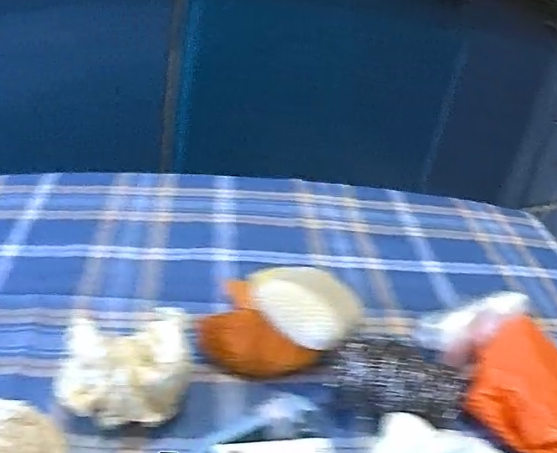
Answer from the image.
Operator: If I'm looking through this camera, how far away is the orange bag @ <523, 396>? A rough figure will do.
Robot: Maybe 9 in.
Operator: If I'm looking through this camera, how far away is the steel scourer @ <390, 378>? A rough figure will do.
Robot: Maybe 9 in.
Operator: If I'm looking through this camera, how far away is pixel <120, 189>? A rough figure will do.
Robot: Maybe 16 in.
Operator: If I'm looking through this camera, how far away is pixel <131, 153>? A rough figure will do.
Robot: Maybe 24 in.
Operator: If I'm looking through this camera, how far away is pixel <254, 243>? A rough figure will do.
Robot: Maybe 14 in.
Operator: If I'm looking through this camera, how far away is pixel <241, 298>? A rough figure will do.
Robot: Maybe 11 in.
